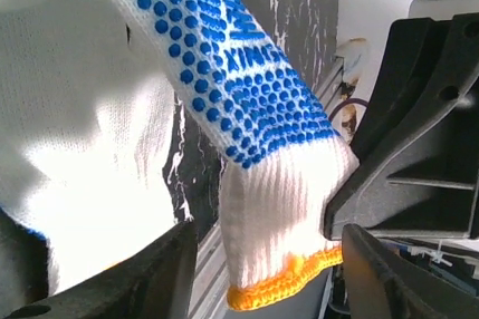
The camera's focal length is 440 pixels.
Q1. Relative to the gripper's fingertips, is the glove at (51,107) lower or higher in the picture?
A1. In the picture, the glove at (51,107) appears higher than the gripper's fingertips.

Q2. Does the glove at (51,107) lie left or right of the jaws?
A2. From the hand's current position, the glove is to the left.

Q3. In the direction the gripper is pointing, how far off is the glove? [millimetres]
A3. Projected onto the approach axis, the distance from the fingertips to the glove comes to 46mm.

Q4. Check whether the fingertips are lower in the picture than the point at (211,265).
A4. No.

